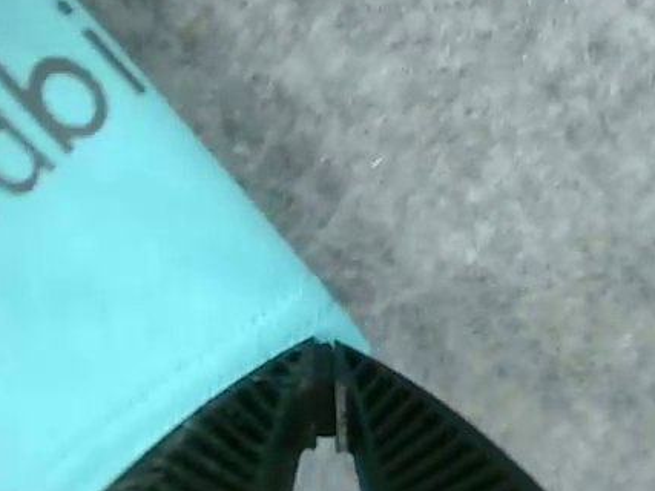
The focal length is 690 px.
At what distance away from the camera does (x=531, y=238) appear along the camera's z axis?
0.481 ft

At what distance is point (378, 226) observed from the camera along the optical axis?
0.146 metres

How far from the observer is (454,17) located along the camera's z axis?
0.133 meters

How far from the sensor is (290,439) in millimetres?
111

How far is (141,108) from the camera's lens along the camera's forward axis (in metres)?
0.130

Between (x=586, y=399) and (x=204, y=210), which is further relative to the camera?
(x=586, y=399)

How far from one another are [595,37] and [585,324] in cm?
6.2

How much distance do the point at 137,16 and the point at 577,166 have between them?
9.1 centimetres

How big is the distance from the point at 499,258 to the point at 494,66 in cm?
4.0

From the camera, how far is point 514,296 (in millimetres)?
151

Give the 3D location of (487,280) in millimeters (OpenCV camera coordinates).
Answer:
(35, 8, 150)

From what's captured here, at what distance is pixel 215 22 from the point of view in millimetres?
133

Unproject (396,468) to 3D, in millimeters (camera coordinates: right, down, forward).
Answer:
(10, 32, 98)

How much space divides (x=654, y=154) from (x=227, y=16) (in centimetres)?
9.0

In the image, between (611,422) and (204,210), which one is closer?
(204,210)

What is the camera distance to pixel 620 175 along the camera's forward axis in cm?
14.3

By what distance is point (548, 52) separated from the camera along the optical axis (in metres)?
0.135

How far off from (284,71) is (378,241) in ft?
0.128

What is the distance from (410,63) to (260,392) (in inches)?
2.69

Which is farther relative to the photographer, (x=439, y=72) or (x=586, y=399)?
(x=586, y=399)

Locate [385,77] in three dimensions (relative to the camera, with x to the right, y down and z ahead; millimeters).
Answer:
(11, -33, 137)
